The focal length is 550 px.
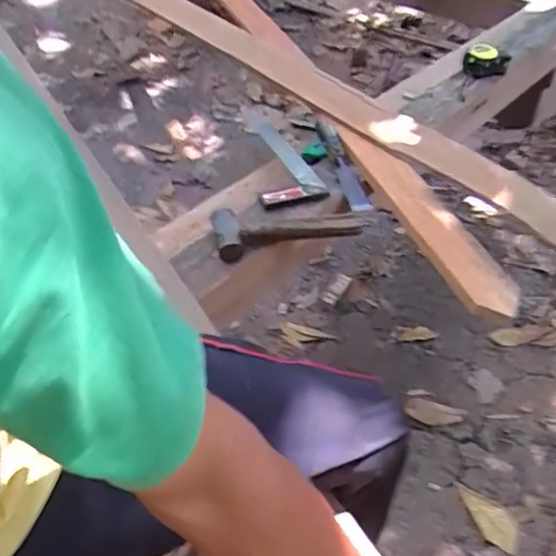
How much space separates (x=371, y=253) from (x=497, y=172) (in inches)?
25.51

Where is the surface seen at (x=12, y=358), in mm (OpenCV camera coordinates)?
(-103, 31, 215)

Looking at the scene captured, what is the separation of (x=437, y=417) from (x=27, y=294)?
3.600 feet

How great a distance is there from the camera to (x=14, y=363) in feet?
0.71

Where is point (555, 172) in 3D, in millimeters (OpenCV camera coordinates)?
(891, -338, 1774)

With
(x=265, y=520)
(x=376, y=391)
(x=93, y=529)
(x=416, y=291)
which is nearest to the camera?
(x=265, y=520)

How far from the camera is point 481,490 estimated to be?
3.543 feet

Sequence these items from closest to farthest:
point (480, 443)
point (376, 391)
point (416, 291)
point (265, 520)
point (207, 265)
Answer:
point (265, 520), point (376, 391), point (207, 265), point (480, 443), point (416, 291)

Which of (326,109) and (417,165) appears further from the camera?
(326,109)

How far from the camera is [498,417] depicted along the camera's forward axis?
1180 mm

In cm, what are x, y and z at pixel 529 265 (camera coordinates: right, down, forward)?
(69.5, -3.3, 152.7)

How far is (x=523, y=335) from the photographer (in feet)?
4.43

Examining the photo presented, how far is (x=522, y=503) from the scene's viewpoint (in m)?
1.05

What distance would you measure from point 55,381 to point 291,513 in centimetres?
17.3

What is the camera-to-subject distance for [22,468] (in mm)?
429

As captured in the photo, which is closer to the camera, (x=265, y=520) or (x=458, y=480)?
(x=265, y=520)

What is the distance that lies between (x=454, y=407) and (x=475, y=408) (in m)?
0.06

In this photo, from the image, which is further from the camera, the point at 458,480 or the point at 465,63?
the point at 465,63

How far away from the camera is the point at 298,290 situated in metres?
1.48

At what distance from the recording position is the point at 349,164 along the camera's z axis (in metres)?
1.02

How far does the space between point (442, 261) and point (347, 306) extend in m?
0.60

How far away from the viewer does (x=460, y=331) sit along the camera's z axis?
138.1cm

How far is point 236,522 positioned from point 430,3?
8.236 feet
